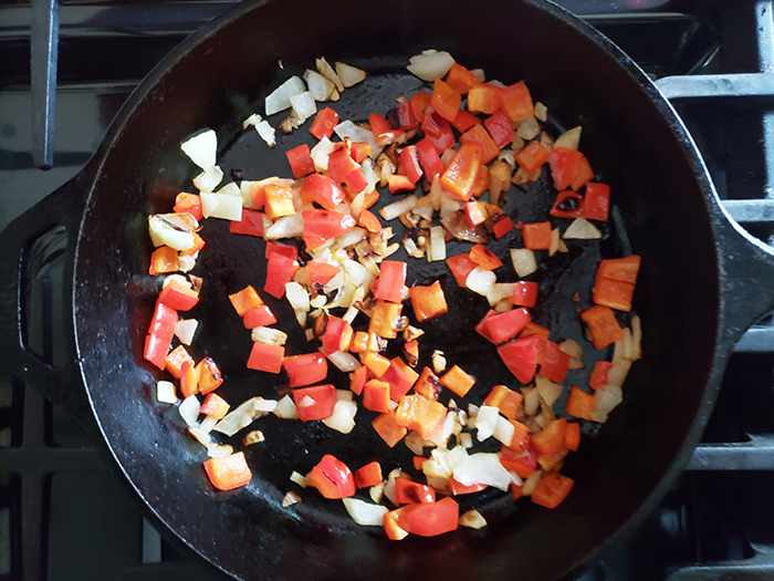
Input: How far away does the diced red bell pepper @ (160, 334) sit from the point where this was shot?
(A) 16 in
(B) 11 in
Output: (B) 11 in
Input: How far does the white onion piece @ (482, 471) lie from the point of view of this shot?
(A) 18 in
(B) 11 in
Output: (B) 11 in
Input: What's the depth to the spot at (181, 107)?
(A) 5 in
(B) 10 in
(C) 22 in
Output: (B) 10 in
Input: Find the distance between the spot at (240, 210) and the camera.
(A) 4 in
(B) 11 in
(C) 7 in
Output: (B) 11 in
